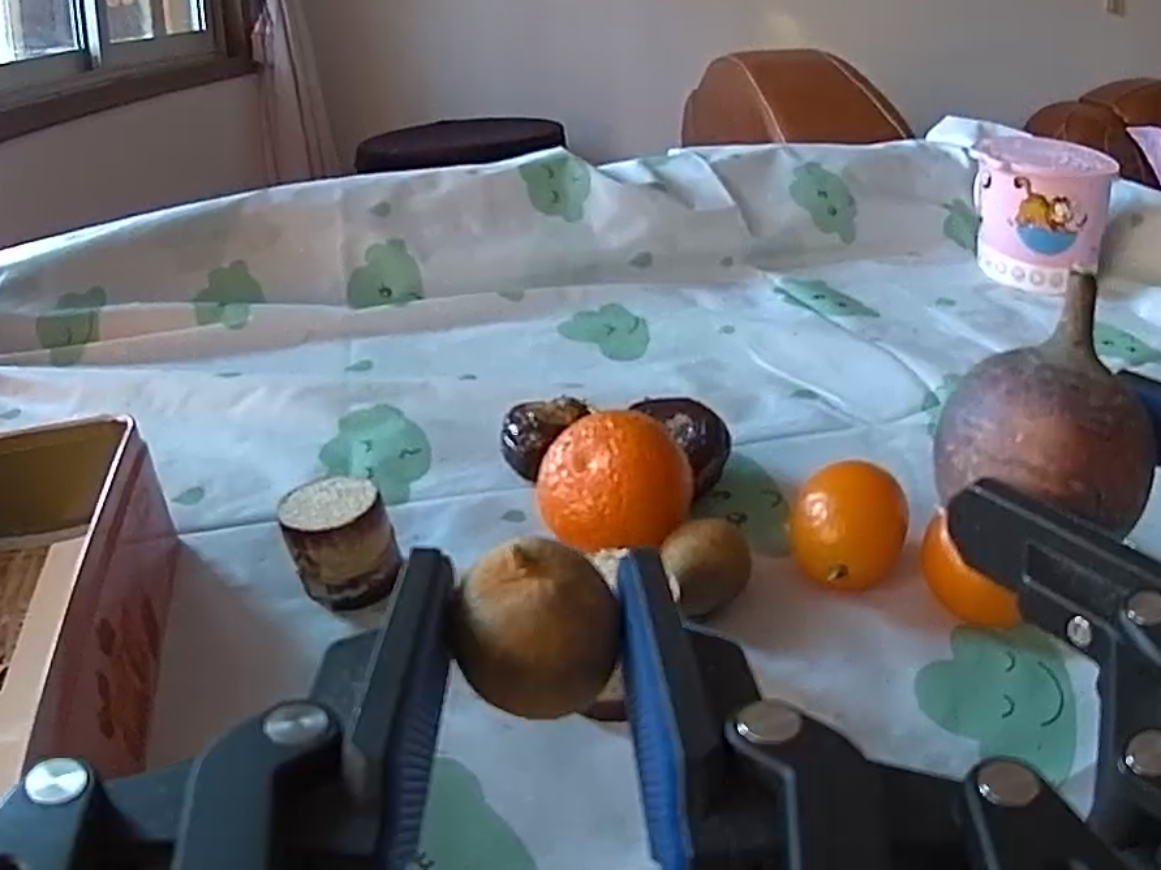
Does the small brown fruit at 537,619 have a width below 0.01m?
no

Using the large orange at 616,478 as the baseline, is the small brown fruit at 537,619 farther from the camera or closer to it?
closer

